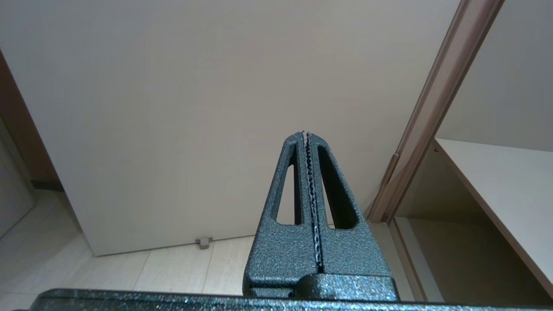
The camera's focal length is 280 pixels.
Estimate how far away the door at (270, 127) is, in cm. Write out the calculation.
Physical size ~ 88.7 cm
Edges: (36, 127), (405, 127)
Size in the image = 405 - 36 = 369 px
Distance = focal length * physical size / size in the image = 280 * 88.7 / 369 = 67.3 cm
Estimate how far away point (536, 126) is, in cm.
71.3
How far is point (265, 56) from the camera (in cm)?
58.5
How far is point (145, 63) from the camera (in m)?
0.548
